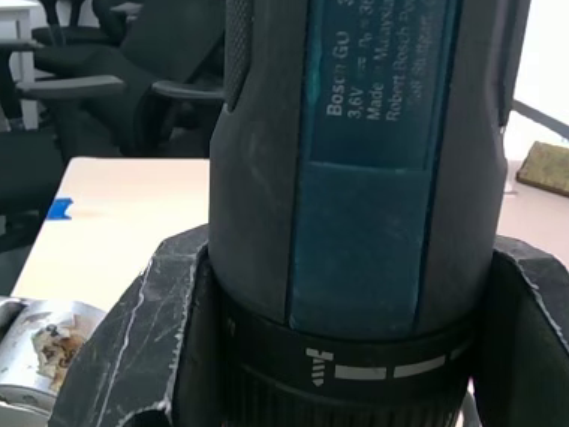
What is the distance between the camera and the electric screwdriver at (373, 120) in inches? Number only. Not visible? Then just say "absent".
2.4
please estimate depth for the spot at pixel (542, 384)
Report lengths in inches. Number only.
2.5
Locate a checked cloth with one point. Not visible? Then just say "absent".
absent
